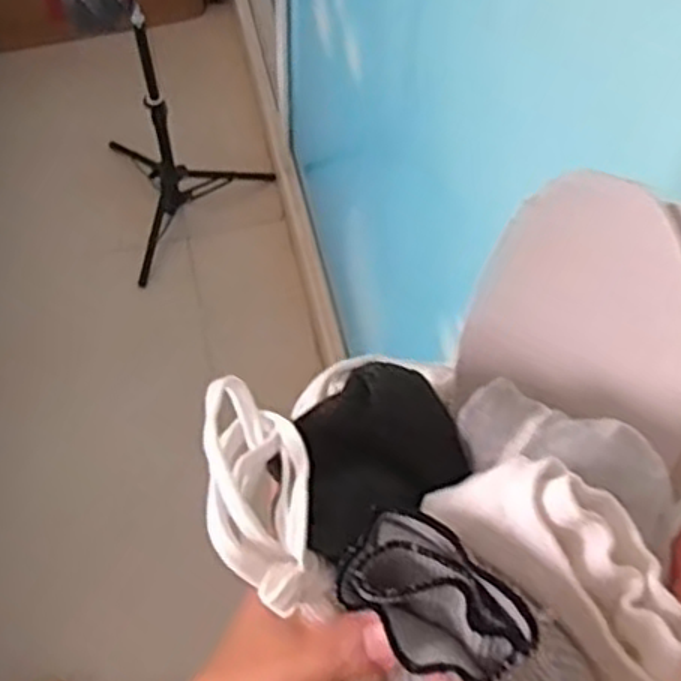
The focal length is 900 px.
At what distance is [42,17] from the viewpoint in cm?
183.9

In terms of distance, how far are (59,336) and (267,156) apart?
549mm

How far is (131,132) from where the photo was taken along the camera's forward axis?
5.855 ft

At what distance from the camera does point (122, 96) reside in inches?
70.76

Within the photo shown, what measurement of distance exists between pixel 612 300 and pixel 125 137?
1602mm

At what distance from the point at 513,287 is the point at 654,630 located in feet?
0.43

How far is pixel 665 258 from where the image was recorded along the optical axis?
1.073 feet

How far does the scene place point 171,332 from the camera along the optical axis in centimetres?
164.8

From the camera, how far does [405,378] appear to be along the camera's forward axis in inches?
13.51

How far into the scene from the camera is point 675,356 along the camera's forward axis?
0.33 meters

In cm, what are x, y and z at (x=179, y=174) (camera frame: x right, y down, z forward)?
(-30.6, -31.6, 165.1)

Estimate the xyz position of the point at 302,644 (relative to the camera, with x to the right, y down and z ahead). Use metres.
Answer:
(-0.015, 0.107, 0.338)

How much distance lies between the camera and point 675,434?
334 millimetres

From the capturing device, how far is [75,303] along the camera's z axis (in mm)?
1672

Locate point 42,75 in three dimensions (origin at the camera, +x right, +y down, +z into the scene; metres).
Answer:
(-0.641, -0.570, 1.838)

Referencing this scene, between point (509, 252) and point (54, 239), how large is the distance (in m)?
1.52

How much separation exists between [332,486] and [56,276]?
1.49 metres
